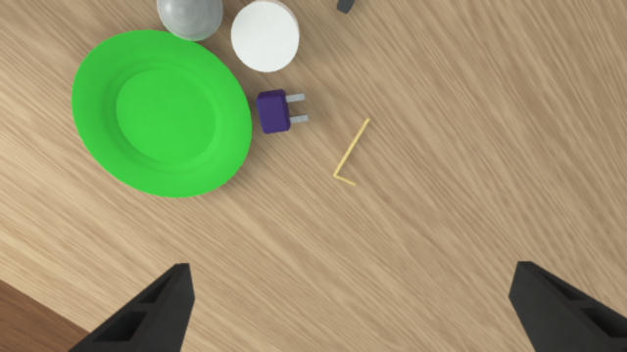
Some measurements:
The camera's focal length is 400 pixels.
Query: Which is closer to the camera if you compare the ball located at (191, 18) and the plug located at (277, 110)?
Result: the ball
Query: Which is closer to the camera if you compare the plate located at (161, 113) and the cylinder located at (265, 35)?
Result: the cylinder
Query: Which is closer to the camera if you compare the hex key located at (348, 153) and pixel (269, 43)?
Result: pixel (269, 43)
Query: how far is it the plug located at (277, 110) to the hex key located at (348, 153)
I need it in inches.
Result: 3.7 in
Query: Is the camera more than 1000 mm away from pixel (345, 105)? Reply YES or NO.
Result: NO
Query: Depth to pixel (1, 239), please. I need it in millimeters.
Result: 478 mm
